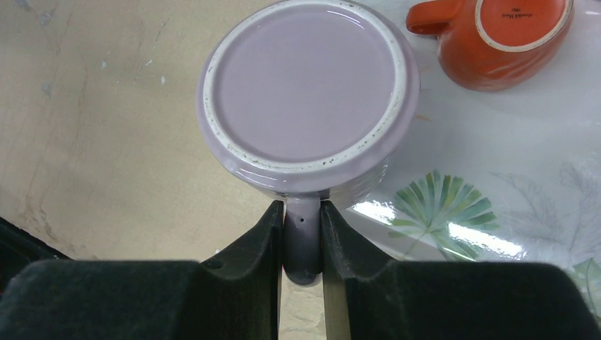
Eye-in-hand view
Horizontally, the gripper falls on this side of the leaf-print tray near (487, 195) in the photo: left
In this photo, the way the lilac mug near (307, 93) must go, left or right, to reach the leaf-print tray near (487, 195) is right.
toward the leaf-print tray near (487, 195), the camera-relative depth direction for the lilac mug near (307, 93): farther
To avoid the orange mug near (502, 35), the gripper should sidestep left.
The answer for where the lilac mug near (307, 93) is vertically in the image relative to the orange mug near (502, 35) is down.
